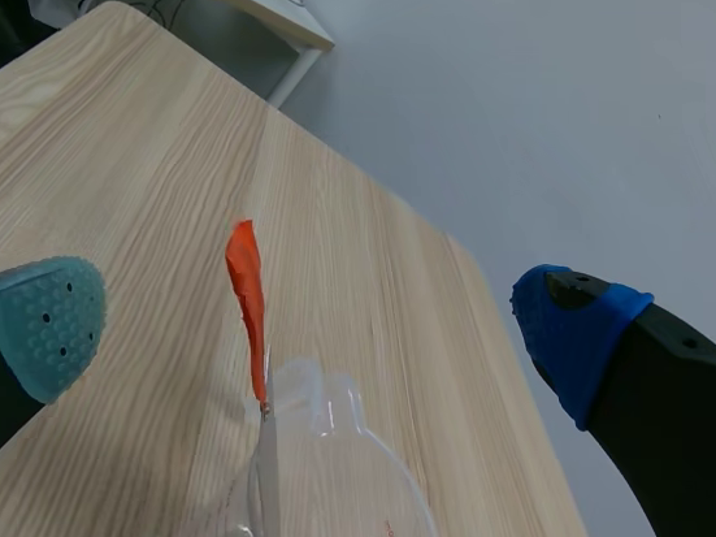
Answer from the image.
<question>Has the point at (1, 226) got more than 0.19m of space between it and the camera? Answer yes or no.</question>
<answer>yes</answer>
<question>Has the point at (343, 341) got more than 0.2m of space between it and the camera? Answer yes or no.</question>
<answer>yes</answer>
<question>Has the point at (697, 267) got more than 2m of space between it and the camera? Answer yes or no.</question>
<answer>no</answer>
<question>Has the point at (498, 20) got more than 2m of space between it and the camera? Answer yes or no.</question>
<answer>no</answer>
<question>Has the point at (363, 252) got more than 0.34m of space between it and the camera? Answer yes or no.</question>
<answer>yes</answer>
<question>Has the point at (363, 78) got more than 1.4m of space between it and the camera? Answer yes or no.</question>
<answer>no</answer>
